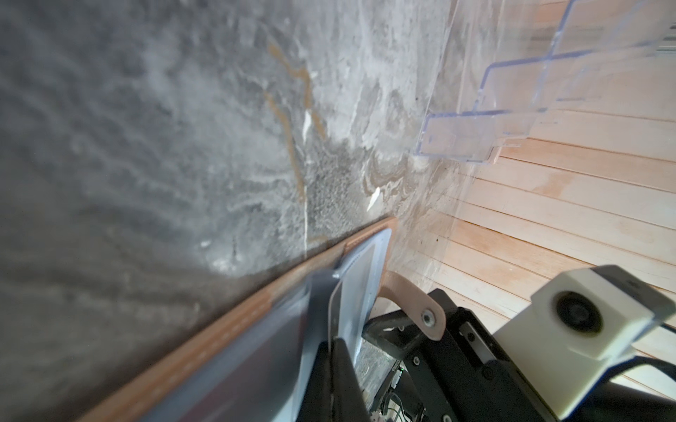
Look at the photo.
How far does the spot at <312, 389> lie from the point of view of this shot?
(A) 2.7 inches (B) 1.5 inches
(A) 2.7 inches
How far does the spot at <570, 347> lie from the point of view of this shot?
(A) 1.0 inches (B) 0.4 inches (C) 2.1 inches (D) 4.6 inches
(D) 4.6 inches
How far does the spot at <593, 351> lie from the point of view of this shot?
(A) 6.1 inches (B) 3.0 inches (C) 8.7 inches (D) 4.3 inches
(D) 4.3 inches
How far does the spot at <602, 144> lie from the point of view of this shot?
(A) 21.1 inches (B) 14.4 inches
(A) 21.1 inches
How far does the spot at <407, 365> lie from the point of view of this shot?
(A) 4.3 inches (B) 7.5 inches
(B) 7.5 inches
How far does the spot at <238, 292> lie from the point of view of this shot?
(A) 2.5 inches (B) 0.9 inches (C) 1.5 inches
(A) 2.5 inches
